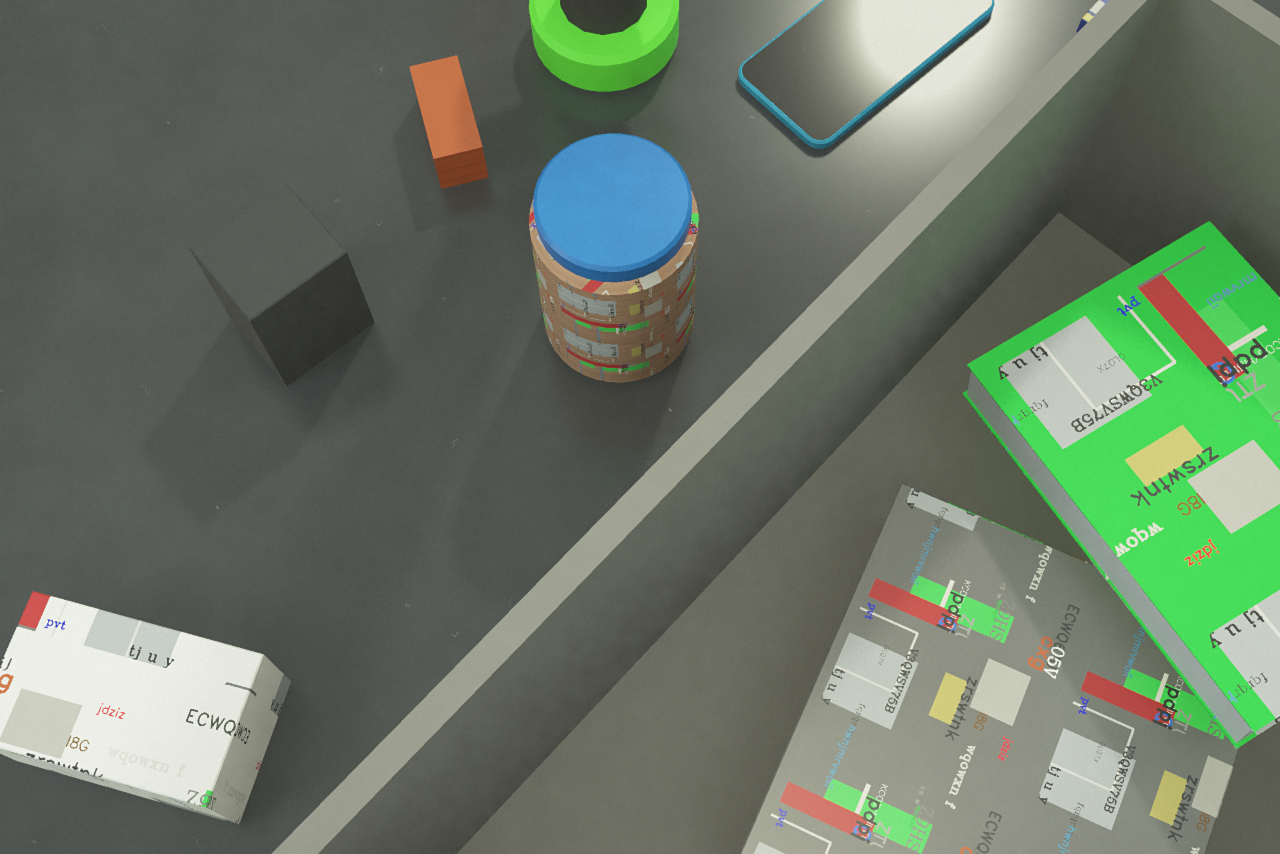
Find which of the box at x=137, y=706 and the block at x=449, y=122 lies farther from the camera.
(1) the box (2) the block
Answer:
2
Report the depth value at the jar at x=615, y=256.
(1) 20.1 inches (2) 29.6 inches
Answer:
2
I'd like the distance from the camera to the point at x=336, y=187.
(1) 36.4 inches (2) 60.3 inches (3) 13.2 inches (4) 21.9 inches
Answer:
1
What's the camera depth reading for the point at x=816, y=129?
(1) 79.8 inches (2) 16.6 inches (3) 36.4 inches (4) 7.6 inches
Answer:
3
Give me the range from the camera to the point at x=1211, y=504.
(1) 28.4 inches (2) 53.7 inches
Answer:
1
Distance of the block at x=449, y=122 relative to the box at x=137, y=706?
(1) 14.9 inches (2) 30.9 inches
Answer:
1
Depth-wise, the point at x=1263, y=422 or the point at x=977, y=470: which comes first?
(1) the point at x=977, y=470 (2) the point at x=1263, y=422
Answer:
2
